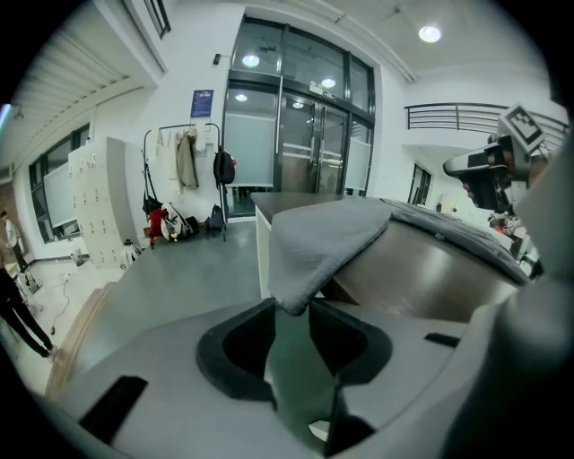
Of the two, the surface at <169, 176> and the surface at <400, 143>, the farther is the surface at <400, 143>.
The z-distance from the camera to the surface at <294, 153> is 2.35 m.
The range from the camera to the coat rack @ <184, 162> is 1.18 m.
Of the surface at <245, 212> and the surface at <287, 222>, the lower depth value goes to the surface at <287, 222>.
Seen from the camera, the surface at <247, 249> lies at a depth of 1.58 m.
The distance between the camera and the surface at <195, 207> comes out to 1.80 m.
